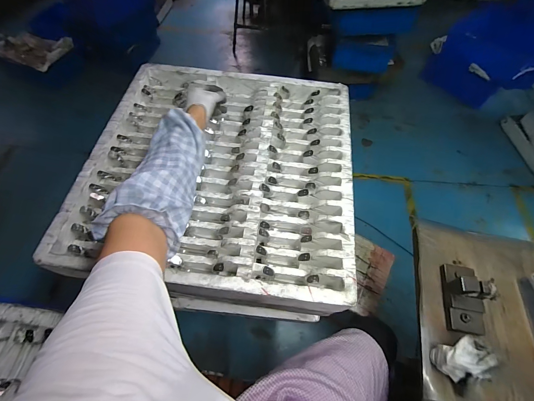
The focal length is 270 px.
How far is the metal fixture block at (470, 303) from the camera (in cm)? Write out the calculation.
Endpoints: (467, 267), (467, 333)
Actual size ≈ 13.2 cm
Size in pixels = 333 - 267 = 66 px
Distance from the camera = focal length * actual size / size in pixels = 270 * 13.2 / 66 = 54.0 cm
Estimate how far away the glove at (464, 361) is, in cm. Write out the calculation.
Endpoints: (430, 358), (498, 359)
Actual size ≈ 12.2 cm
Size in pixels = sqrt((498 - 430)^2 + (359 - 358)^2) = 68 px
Distance from the camera = focal length * actual size / size in pixels = 270 * 12.2 / 68 = 48.4 cm
